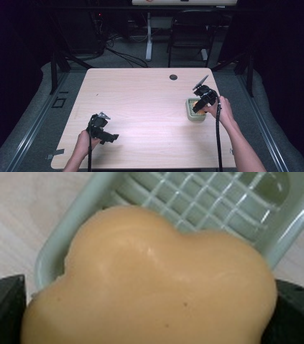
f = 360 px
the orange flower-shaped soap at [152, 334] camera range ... 7.8 cm.
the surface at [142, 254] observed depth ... 7.9 cm.
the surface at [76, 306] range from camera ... 7.8 cm.
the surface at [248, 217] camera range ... 18.4 cm.
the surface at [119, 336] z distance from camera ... 7.8 cm.
